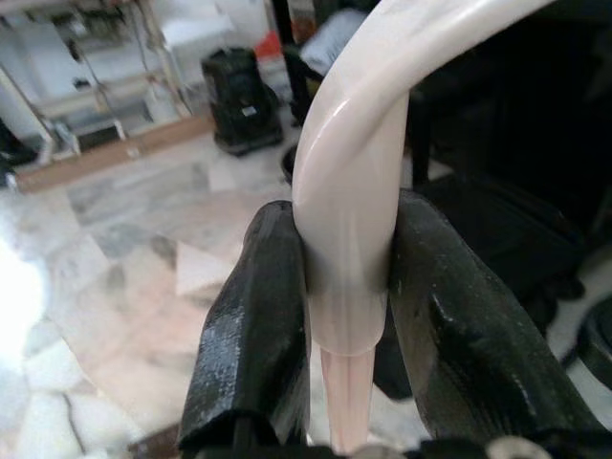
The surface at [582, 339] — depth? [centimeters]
The depth is 44.1cm.

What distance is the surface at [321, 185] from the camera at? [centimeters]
It's 6.9cm away.

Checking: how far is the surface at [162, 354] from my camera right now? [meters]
It's 0.950m away.

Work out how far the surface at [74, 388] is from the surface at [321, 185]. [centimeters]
I get 108.9cm.

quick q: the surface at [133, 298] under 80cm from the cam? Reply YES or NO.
NO

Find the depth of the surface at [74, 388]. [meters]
The camera is 0.917m from the surface at [74, 388].

